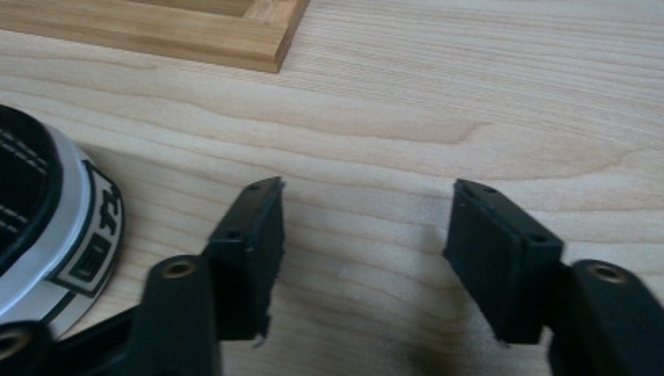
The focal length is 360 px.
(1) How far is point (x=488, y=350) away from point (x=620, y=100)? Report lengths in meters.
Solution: 0.117 m
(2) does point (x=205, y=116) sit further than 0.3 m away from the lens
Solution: nope
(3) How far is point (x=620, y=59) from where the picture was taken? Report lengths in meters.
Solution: 0.153 m
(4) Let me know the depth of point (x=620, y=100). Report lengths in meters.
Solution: 0.141 m
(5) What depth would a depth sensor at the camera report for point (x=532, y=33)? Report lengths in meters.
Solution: 0.161 m
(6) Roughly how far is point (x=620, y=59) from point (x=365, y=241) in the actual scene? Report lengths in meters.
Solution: 0.141 m
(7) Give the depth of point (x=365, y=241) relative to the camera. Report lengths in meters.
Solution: 0.110 m
